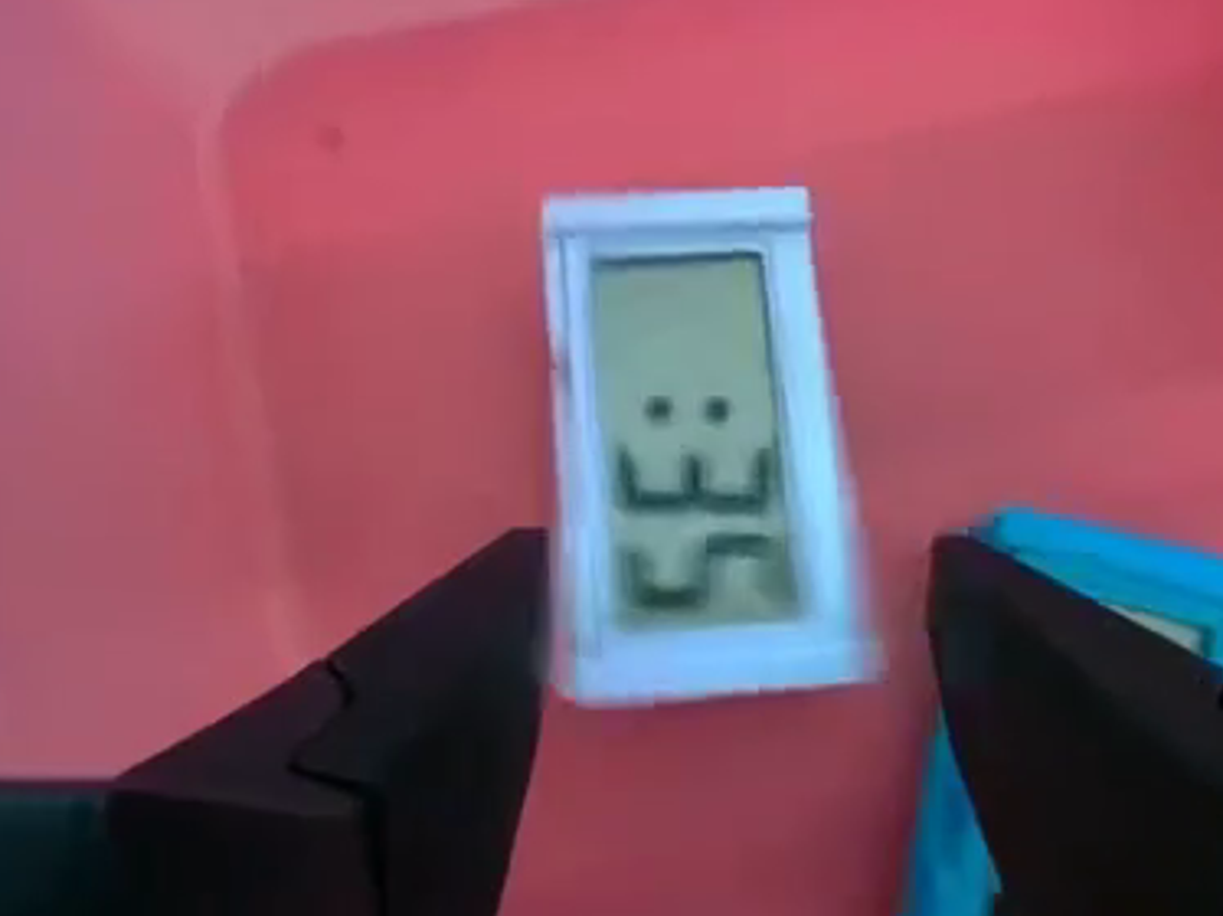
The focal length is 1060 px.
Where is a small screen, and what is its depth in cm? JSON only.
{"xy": [694, 433], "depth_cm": 12.6}
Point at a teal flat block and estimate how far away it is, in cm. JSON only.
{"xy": [1191, 580], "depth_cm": 12.3}
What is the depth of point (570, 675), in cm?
11.7
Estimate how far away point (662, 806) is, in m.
0.131
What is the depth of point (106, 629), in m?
0.133
